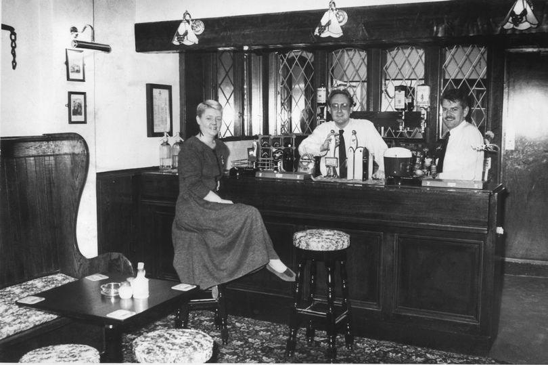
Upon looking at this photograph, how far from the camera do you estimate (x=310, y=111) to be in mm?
7508

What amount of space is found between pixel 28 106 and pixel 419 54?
4495mm

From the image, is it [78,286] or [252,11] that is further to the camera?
[252,11]

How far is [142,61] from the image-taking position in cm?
537

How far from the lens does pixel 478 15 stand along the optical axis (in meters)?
4.23

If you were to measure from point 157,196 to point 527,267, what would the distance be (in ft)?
13.8

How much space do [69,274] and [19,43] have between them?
1.79 m

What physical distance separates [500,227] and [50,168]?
133 inches

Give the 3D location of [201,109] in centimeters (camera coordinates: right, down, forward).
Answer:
(-56, -57, 427)

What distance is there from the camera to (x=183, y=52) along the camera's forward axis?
5.62 metres

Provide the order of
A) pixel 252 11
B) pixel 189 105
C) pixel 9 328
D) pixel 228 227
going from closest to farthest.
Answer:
1. pixel 9 328
2. pixel 228 227
3. pixel 252 11
4. pixel 189 105

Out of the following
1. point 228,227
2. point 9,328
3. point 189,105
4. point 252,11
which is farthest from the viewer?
point 189,105

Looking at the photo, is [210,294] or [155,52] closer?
[210,294]

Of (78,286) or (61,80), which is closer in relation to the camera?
(78,286)

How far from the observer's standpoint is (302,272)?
3.90m

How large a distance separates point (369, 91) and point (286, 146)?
7.22 feet

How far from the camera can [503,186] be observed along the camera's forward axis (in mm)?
4219

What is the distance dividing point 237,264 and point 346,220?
0.92m

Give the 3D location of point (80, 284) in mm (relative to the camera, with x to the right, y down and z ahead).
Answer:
(-1165, 610, 3312)

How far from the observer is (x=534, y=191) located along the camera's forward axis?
245 inches

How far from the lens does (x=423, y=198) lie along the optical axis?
4000 millimetres

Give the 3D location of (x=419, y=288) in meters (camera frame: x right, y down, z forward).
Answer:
(1.07, 0.78, 4.07)

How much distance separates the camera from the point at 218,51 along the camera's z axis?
17.8ft
